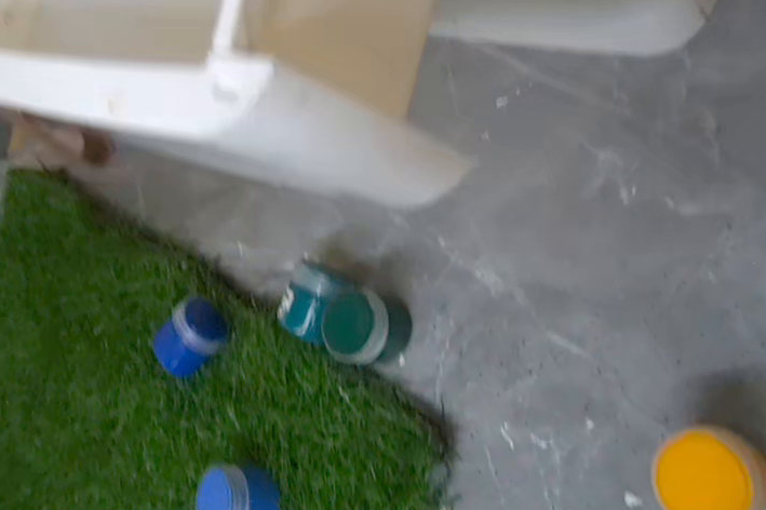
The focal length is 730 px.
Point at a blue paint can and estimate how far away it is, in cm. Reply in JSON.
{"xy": [240, 496], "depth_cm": 37.5}
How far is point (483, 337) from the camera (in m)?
0.35
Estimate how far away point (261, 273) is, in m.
0.44
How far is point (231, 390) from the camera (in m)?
0.42
